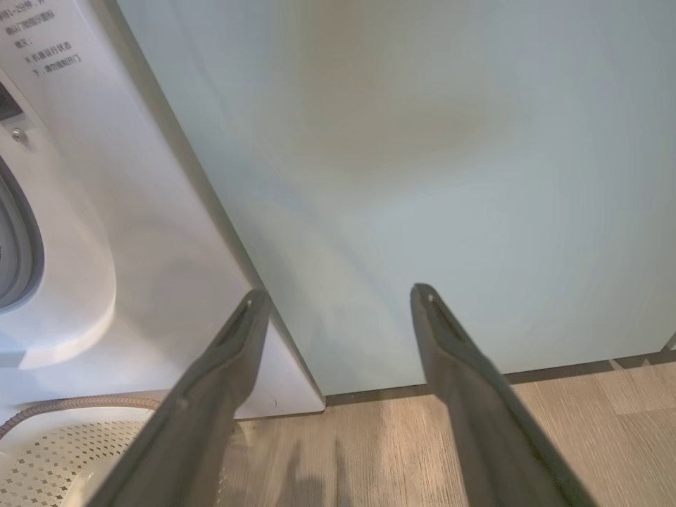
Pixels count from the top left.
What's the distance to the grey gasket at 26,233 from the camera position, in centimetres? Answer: ~27.6 cm
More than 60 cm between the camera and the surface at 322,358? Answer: no
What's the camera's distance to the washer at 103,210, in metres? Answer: ~0.240 m
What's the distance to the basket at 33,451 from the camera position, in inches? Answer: ~18.3 in
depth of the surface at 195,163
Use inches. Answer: ~8.6 in
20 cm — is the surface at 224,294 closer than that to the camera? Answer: no
